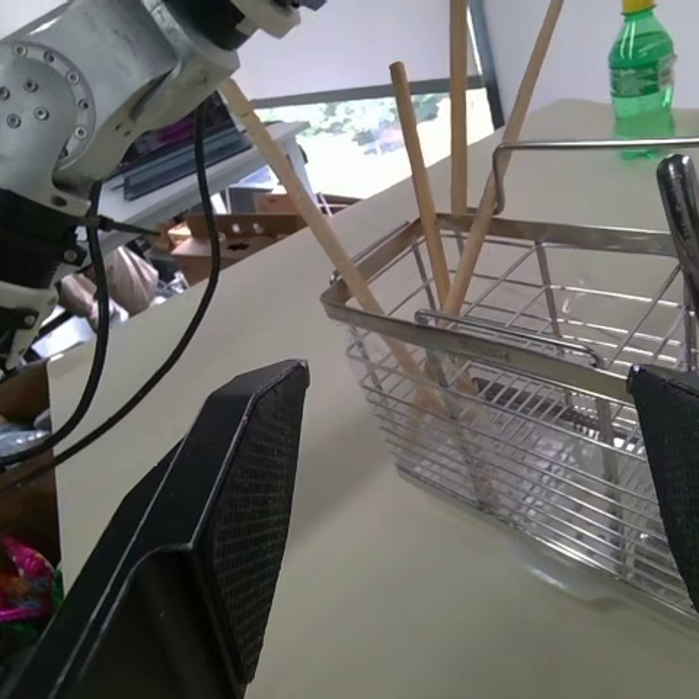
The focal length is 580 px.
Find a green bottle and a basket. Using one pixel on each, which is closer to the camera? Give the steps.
Green bottle: at (644, 50), depth ≈ 58.6 cm
Basket: at (504, 367), depth ≈ 20.5 cm
Compare the depths: 20.5 < 58.6
Closer to the camera: basket
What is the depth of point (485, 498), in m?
0.31
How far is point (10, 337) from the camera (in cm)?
26.9
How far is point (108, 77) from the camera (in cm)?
23.4
